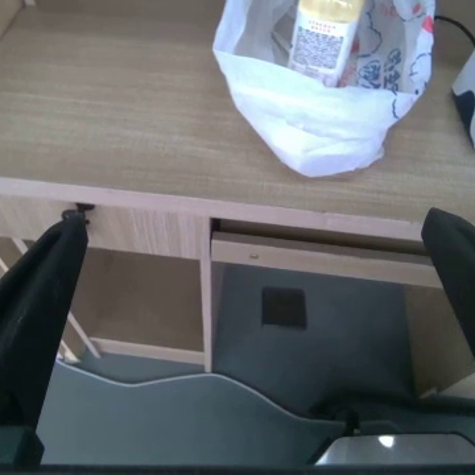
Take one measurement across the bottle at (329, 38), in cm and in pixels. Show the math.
Physical size ~ 5.7 cm
Edge pixels: (294, 28), (351, 45)
Apparent size = sqrt((351 - 294)**2 + (45 - 28)**2) = 59 px
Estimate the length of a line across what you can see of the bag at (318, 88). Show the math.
Physical size ~ 19.1 cm
Edge pixels: (230, 88), (425, 88)
Apparent size = 425 - 230 = 195 px
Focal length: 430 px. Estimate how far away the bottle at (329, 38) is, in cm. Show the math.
Distance = focal length * physical size / apparent size = 430 * 5.7 / 59 = 41.5 cm
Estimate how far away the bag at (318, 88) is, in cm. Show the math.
Distance = focal length * physical size / apparent size = 430 * 19.1 / 195 = 42.1 cm
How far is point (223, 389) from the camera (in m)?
1.00
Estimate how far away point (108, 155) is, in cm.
45.4
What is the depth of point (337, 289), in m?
1.16
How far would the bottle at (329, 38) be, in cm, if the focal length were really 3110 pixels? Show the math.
Distance = focal length * physical size / apparent size = 3110 * 5.7 / 59 = 300.5 cm
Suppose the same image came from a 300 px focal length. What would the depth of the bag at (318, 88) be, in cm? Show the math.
Distance = focal length * physical size / apparent size = 300 * 19.1 / 195 = 29.4 cm
